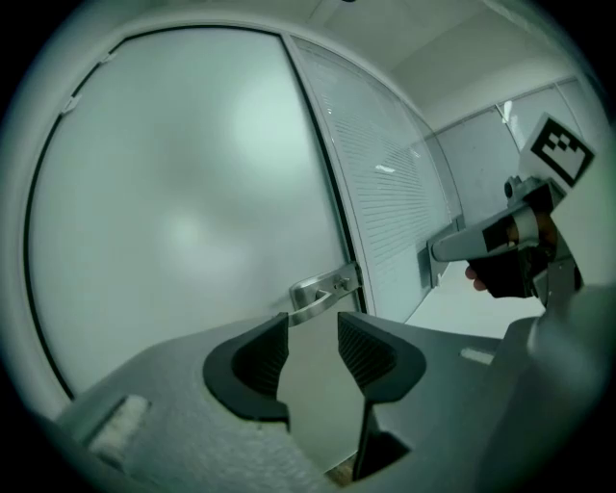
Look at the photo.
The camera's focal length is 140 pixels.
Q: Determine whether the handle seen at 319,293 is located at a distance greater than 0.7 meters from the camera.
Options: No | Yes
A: No
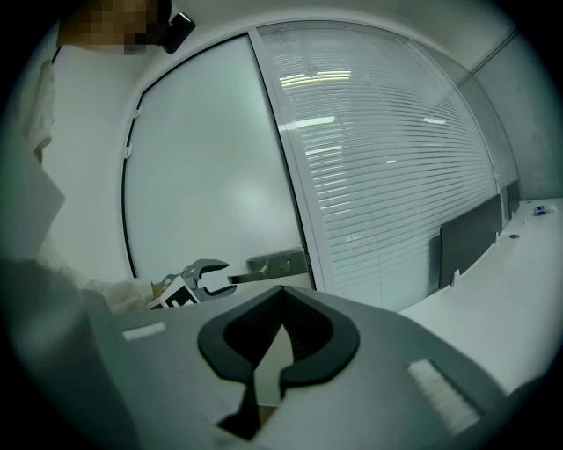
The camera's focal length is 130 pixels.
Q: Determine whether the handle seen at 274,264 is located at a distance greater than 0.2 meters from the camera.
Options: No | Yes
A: Yes
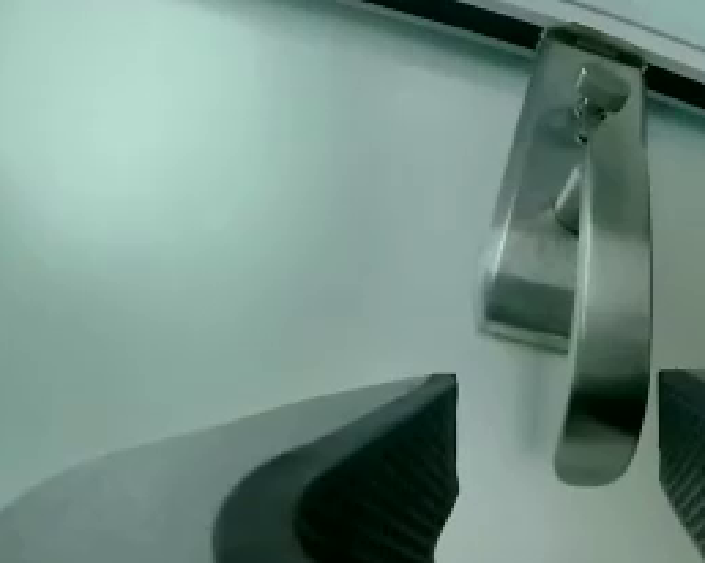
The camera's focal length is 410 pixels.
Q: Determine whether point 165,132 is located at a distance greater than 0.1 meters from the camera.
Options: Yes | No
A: Yes
